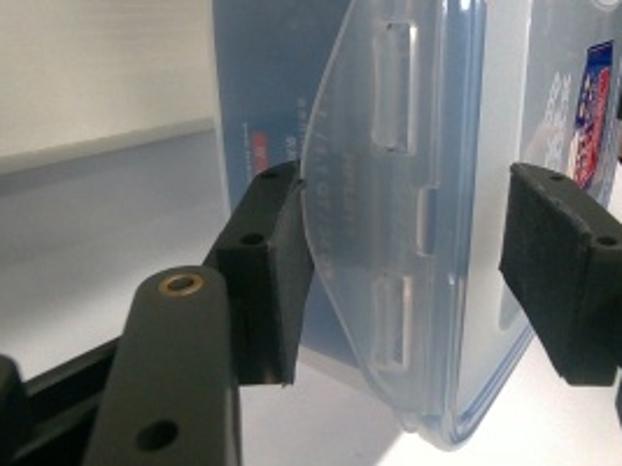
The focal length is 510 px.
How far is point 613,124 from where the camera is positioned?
0.731ft

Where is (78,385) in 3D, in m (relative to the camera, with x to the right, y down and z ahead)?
(-0.030, 0.020, 0.070)

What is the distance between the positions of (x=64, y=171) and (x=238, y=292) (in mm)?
100

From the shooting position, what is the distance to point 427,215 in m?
0.094

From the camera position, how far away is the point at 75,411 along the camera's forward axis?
6.9 centimetres

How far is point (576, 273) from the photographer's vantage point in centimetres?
7.6

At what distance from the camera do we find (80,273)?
14.7cm

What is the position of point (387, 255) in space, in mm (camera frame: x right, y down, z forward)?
(16, 4, 101)

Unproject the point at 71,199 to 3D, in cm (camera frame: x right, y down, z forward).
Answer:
(-6.8, -1.0, 15.4)

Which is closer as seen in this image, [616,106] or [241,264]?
[241,264]

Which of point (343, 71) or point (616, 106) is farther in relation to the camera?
point (616, 106)

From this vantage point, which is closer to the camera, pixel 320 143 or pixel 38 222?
pixel 320 143

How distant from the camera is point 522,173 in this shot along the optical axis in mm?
98

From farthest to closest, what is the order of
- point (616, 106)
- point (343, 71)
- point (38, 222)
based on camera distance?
point (616, 106) → point (38, 222) → point (343, 71)

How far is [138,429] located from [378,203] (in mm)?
60

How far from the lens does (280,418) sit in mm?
163

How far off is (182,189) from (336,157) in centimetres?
9.0

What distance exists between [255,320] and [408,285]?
0.113 ft

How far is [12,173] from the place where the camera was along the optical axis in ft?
0.485

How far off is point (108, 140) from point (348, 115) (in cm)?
9.1

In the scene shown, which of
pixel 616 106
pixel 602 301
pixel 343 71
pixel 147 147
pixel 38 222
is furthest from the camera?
pixel 616 106

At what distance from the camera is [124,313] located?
0.150m
